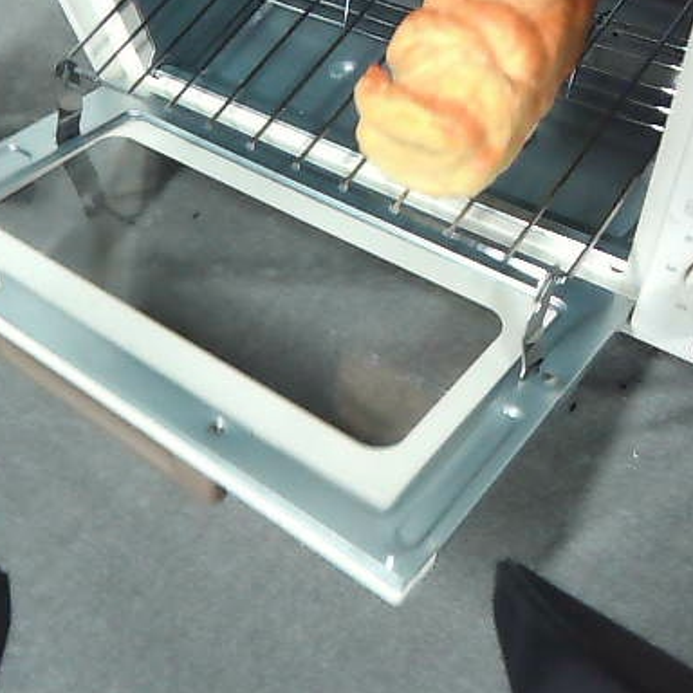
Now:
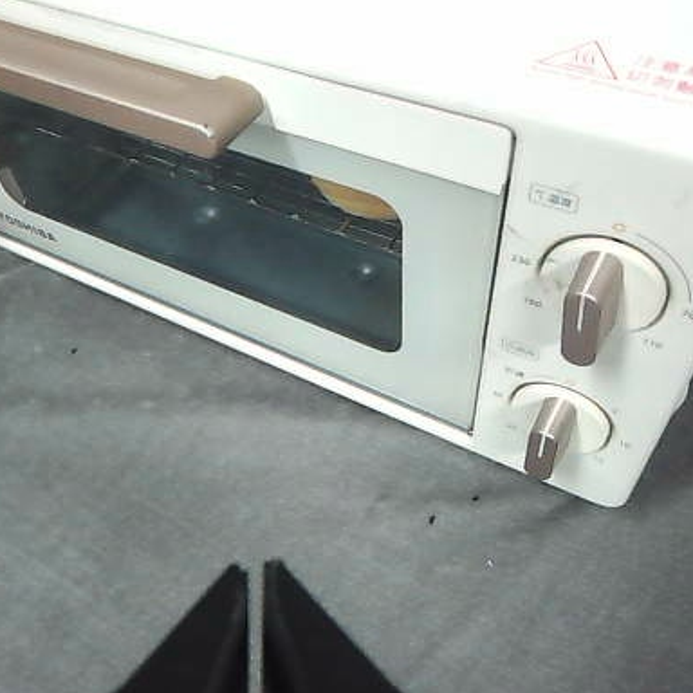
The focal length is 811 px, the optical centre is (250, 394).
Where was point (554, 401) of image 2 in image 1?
out of view
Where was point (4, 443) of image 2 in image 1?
hidden
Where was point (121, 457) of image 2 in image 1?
[242, 327]
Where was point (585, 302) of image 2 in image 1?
out of view
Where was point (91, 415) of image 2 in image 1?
[211, 284]
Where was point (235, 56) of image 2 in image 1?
out of view
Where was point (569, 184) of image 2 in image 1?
out of view
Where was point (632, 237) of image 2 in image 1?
out of view
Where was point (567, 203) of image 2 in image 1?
out of view
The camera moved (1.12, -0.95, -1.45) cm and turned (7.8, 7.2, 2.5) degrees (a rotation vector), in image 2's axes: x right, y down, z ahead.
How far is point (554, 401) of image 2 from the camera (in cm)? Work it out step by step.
Same point in image 1: out of view, so can't triangulate
Depth by eye ≈ 29.3 cm
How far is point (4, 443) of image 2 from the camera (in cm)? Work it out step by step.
Same point in image 1: hidden, so can't triangulate
Depth by eye ≈ 43.6 cm
